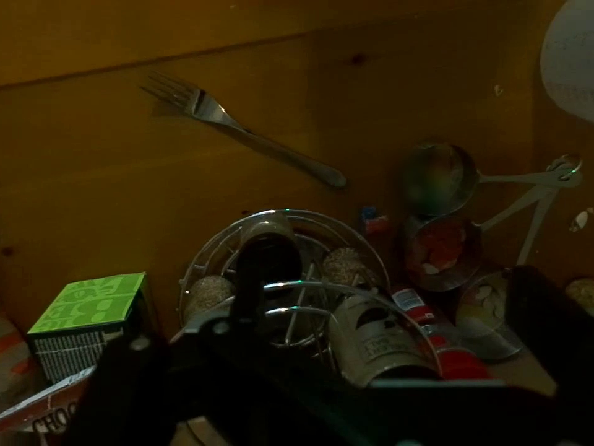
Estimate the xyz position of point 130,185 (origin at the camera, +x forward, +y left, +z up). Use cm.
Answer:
(38.0, 13.9, 3.1)

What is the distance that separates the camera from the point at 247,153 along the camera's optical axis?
0.38m

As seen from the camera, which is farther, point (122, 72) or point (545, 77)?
point (545, 77)

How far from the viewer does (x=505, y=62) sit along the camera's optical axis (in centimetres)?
38.0

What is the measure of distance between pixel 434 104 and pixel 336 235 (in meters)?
0.14

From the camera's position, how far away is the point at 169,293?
0.42 meters

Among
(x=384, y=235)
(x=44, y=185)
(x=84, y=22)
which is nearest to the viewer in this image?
(x=84, y=22)

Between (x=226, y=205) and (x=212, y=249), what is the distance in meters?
0.04

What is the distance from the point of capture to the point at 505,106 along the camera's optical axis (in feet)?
1.29

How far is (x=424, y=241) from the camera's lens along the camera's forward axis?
0.42 metres

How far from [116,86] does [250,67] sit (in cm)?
10.4

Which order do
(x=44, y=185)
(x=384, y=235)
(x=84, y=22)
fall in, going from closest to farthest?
(x=84, y=22), (x=44, y=185), (x=384, y=235)

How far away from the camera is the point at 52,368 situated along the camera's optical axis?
33.7cm

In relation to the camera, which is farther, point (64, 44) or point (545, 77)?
point (545, 77)

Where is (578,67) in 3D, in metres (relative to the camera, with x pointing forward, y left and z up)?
(0.336, -0.209, 0.115)

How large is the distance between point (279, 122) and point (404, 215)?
0.467 feet

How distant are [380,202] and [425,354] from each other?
0.21 m

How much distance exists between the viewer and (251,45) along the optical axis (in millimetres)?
353

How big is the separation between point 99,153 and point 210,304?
0.15 metres

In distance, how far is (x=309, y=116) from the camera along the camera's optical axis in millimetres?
376

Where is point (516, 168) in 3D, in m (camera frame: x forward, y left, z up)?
(0.413, -0.200, 0.049)

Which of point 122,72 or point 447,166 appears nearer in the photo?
point 122,72

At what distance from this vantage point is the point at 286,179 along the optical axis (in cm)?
39.1
